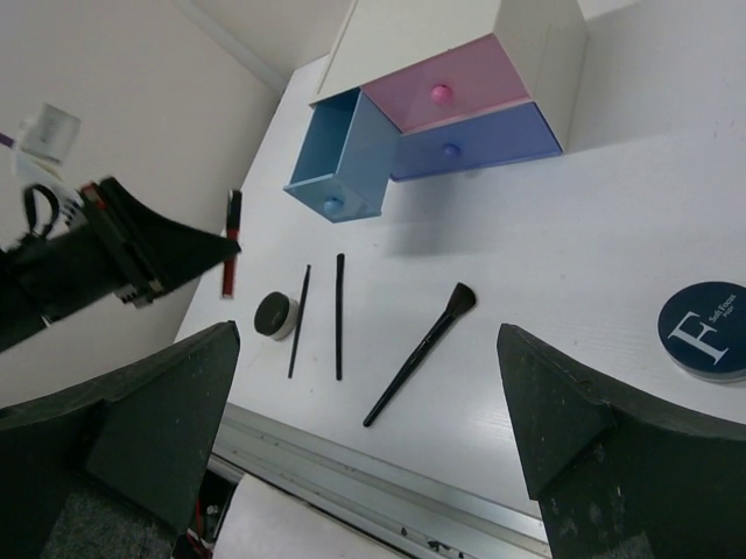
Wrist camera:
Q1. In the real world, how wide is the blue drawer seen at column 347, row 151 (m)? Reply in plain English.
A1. I'd put it at 0.098 meters.

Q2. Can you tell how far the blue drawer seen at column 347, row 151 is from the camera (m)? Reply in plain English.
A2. It's about 0.433 meters away.

